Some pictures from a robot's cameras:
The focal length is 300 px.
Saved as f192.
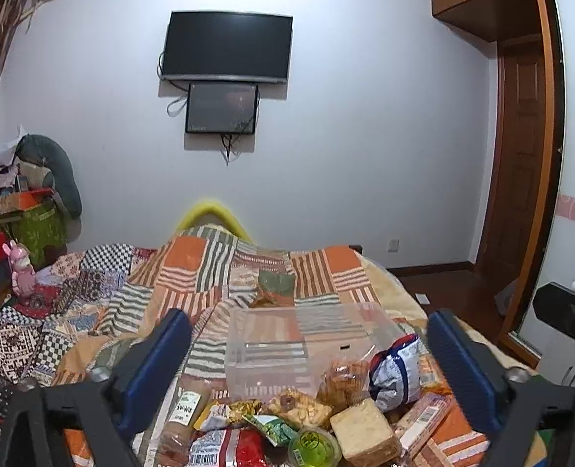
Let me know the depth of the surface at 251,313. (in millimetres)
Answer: 508 mm
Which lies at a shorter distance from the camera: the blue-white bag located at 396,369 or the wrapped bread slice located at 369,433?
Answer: the wrapped bread slice
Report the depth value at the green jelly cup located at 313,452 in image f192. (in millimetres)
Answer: 246 mm
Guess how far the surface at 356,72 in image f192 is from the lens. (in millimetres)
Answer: 1699 mm
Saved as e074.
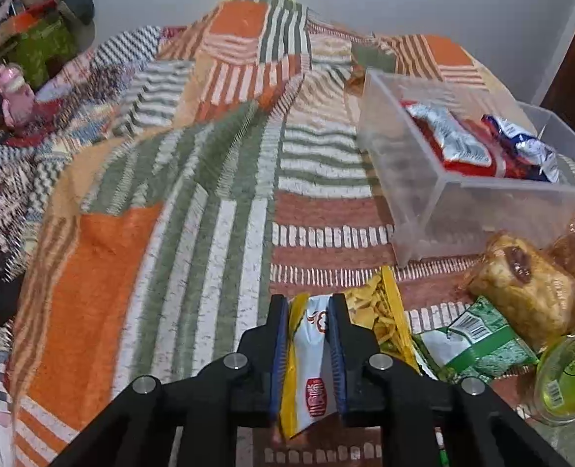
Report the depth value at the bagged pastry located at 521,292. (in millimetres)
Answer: 137 mm
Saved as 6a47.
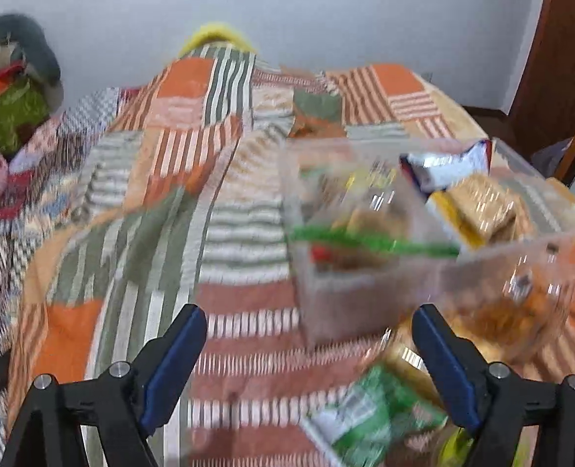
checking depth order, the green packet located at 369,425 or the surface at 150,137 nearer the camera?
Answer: the green packet located at 369,425
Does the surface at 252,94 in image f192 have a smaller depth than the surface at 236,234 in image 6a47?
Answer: nope
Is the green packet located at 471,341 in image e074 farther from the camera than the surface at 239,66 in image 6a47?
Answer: nope
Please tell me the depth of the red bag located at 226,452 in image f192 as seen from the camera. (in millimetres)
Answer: 228 mm
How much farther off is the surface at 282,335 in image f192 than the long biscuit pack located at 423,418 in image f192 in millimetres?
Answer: 265 mm
